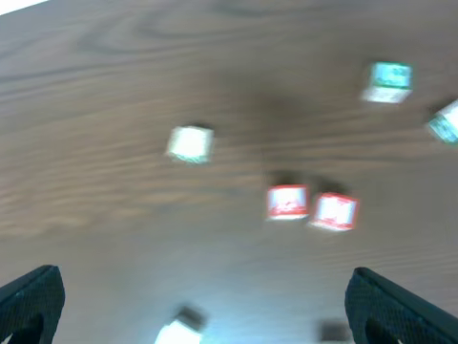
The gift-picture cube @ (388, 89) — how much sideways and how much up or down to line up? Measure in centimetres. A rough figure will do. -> right: 19 cm / up: 1 cm
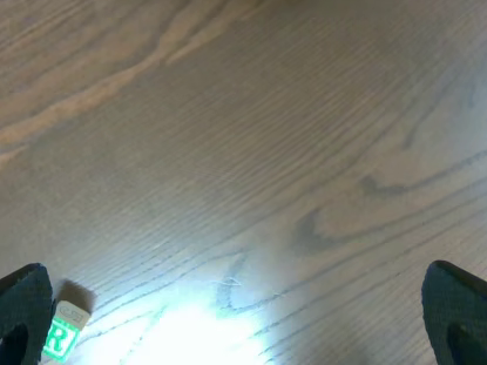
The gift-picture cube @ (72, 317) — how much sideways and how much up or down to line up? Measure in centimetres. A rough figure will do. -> left: 13 cm / down: 18 cm
